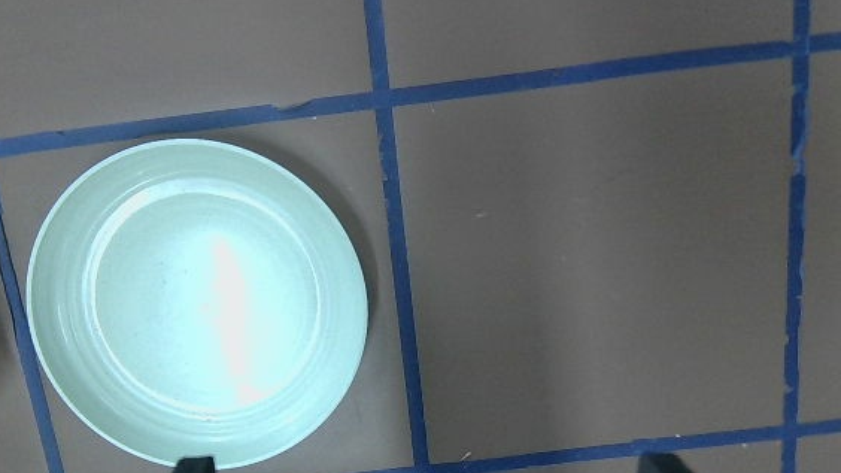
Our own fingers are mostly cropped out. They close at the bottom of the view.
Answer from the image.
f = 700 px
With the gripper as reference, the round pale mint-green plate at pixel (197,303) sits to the left.
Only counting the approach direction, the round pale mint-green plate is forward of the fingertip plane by 0.263 m.
